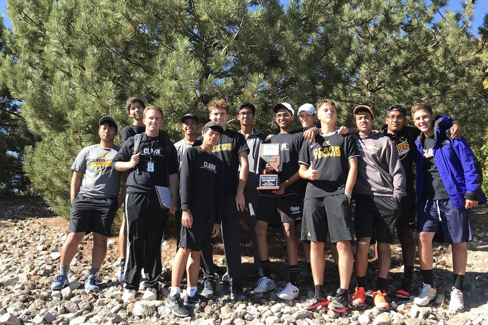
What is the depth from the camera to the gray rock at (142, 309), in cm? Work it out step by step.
Opposite edges: (132, 309), (156, 309)
Physical size across the line of sight ≈ 21.9 cm
Size in pixels = 156 - 132 = 24 px
Focal length ≈ 360 px
Depth = focal length · physical size / size in pixels = 360 · 21.9 / 24 = 328.5 cm
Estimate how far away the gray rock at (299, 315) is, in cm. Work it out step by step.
Opposite edges: (290, 317), (308, 312)
Physical size across the line of sight ≈ 16.9 cm
Size in pixels = √((308 - 290)² + (317 - 312)²) = 19 px
Depth = focal length · physical size / size in pixels = 360 · 16.9 / 19 = 320.2 cm
